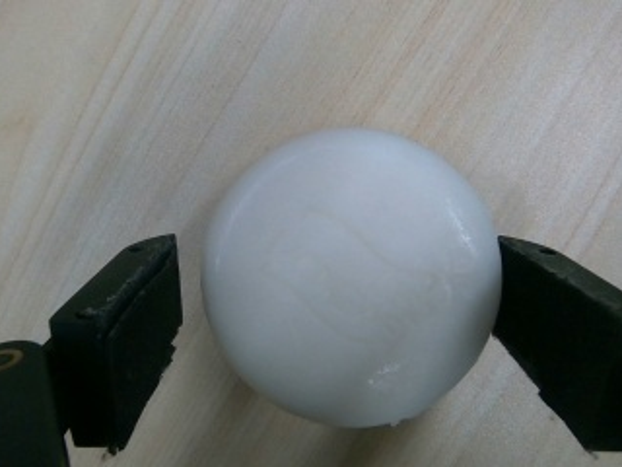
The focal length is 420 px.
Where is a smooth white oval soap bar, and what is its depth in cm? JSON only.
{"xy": [352, 257], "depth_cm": 7.3}
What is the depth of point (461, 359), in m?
0.087
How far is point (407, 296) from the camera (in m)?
0.074
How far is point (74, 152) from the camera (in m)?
0.125
